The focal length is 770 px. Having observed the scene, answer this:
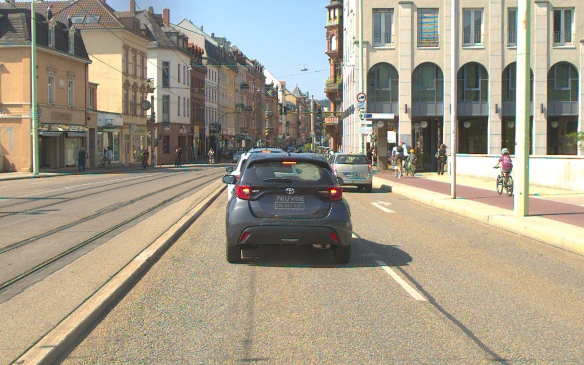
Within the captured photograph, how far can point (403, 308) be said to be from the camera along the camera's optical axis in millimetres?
7594

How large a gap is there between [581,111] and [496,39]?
22.8ft

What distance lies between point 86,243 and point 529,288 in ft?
22.3

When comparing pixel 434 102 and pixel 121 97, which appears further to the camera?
pixel 121 97

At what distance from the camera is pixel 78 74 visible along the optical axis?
59801mm

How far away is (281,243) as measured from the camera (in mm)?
10716

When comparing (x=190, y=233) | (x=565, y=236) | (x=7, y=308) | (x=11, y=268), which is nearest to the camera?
(x=7, y=308)

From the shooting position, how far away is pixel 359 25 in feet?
150

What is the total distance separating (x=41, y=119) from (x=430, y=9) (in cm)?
2713

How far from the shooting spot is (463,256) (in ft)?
37.5

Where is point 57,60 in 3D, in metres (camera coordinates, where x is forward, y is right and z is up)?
(55.61, -16.99, 8.41)

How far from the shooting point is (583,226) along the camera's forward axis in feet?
46.2

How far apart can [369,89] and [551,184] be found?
928 inches

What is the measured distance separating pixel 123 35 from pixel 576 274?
65224mm

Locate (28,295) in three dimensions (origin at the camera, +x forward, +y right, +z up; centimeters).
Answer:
(770, -262, -107)

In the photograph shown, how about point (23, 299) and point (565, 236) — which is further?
point (565, 236)

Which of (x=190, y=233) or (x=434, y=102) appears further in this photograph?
(x=434, y=102)

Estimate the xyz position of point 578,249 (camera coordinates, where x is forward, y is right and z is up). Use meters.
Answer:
(12.30, 4.51, -1.00)

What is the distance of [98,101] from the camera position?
70537mm

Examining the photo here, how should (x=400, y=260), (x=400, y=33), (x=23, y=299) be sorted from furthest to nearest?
(x=400, y=33) → (x=400, y=260) → (x=23, y=299)

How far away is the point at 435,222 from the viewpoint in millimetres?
17322

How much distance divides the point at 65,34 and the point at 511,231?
160ft

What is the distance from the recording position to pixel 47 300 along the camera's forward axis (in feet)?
24.5
